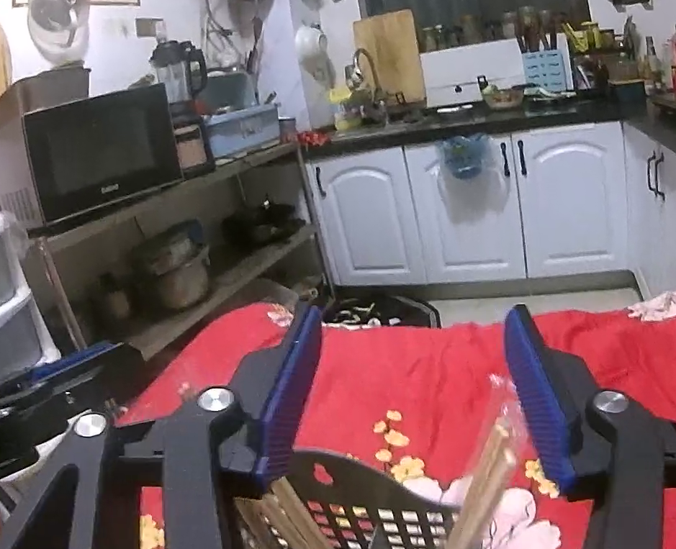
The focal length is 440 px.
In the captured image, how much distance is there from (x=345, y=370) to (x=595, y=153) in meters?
1.266

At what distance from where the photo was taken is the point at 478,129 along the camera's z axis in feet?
4.769

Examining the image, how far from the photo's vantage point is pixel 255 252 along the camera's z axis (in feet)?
5.481

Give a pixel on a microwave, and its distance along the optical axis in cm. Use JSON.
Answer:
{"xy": [101, 159], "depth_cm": 92.9}

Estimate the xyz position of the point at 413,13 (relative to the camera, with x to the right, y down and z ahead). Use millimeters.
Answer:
(358, -1348, 1983)

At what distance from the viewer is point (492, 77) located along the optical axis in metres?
1.827

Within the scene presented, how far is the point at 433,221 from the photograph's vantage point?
5.551ft

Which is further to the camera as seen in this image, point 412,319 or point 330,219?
point 330,219

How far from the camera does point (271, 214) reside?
1.794 m

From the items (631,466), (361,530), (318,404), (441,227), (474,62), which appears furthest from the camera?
(474,62)

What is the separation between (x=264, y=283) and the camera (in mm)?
1653

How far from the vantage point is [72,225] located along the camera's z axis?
913 millimetres

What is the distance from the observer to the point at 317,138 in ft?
5.815

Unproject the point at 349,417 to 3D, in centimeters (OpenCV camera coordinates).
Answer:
(0.9, 15.9, 47.4)

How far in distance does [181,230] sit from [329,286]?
31.25 inches

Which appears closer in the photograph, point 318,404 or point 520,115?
point 318,404

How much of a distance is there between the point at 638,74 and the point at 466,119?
0.806 meters

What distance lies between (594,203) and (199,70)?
1.459 metres
